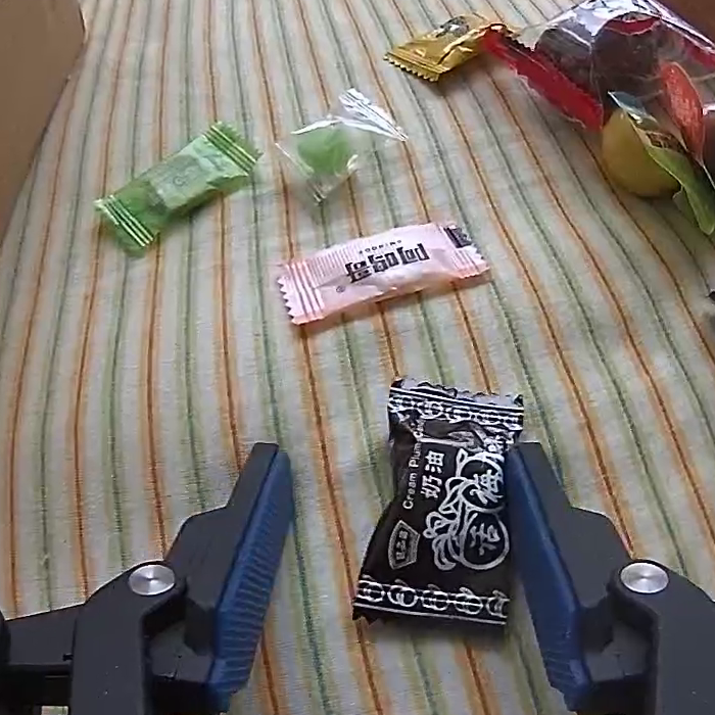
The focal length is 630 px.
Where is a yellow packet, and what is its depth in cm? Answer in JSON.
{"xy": [446, 49], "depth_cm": 20.0}
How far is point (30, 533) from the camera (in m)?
0.112
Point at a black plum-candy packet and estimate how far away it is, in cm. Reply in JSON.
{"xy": [446, 519], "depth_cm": 11.0}
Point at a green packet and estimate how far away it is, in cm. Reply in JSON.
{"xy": [176, 187], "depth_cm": 16.7}
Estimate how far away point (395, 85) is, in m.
0.199
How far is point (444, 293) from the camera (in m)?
0.149
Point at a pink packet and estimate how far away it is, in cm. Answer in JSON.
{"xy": [380, 274], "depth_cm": 15.0}
